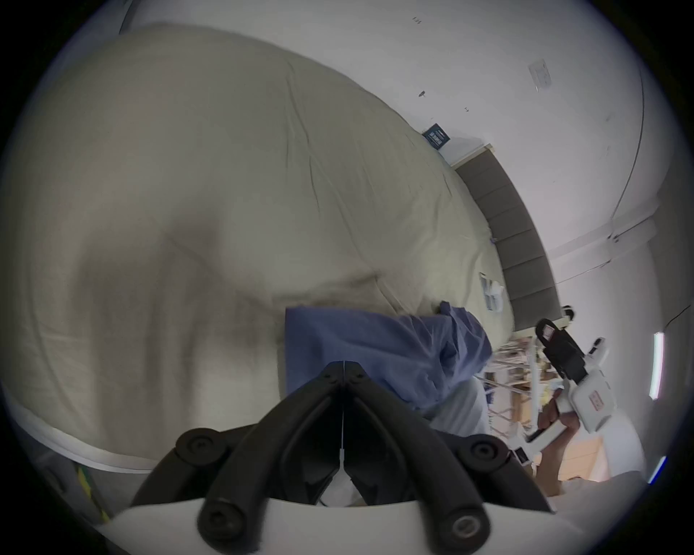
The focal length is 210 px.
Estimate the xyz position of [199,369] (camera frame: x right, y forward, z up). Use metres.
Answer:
(-0.100, 0.106, -0.061)

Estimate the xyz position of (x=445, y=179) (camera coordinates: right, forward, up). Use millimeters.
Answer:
(419, 747, 425)

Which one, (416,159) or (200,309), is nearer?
(200,309)

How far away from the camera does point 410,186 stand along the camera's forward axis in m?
0.432

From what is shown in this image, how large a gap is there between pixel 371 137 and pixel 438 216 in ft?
0.857

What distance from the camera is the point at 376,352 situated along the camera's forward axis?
0.169 metres

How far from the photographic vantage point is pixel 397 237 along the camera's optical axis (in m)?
0.312

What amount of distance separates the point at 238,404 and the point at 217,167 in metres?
0.208

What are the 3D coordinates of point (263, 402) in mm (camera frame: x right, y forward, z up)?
(-62, 125, -92)

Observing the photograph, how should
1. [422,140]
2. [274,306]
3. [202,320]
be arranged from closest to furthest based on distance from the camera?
[202,320], [274,306], [422,140]

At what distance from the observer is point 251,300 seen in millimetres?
146

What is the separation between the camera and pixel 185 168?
0.133 metres

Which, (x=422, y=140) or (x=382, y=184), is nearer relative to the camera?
(x=382, y=184)

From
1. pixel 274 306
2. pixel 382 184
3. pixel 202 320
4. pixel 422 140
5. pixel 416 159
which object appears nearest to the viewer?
pixel 202 320

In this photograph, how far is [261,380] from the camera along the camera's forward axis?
13.1 cm

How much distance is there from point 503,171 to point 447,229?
0.913 meters

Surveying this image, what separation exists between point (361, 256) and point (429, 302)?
6.20 inches

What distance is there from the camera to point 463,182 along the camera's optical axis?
1070 mm

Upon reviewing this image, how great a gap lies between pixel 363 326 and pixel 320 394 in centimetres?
10.2

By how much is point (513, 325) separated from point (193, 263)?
115.9 centimetres

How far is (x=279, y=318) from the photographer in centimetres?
15.6

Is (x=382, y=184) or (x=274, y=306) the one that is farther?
(x=382, y=184)

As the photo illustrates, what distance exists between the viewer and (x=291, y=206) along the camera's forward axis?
199mm
